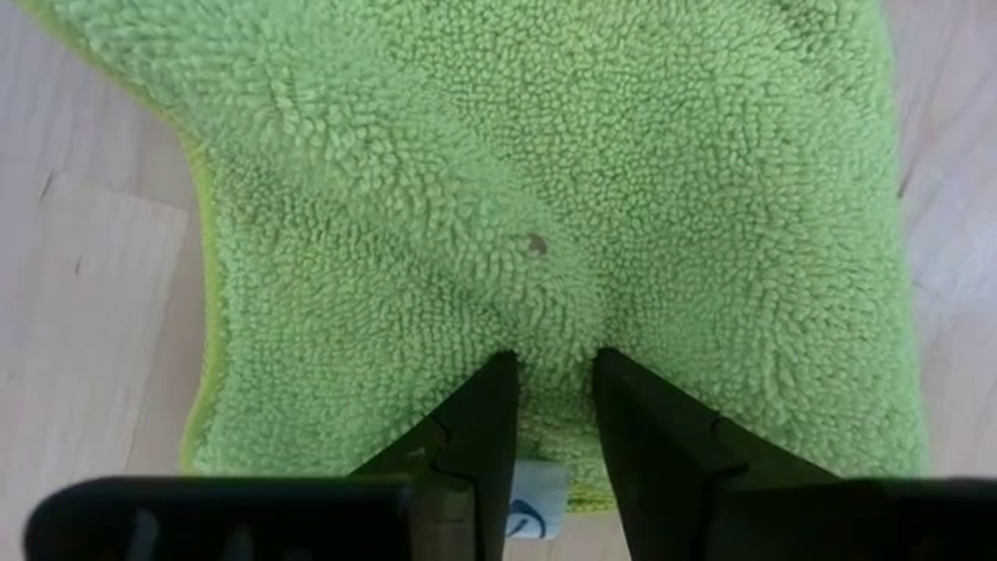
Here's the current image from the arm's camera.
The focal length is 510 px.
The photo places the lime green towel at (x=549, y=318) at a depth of ten centimetres.
